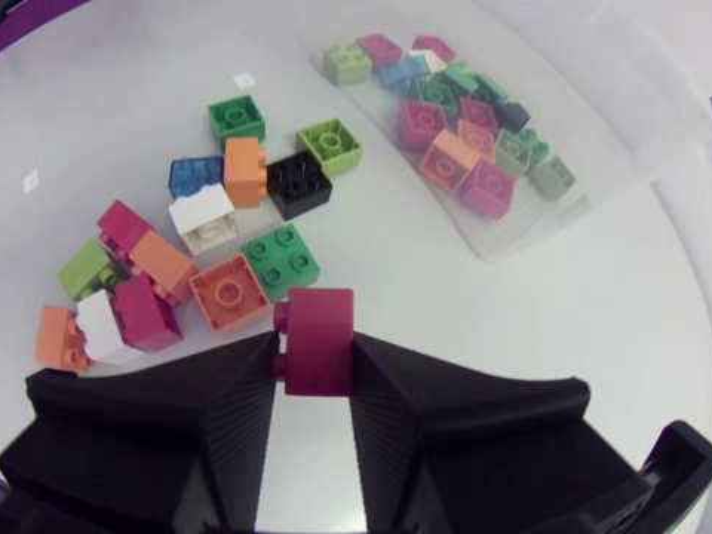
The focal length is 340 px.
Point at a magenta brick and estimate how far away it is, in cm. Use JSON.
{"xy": [316, 341], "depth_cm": 9.1}
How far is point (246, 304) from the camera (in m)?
0.168
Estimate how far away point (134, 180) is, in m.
0.206
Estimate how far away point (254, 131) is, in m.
0.209
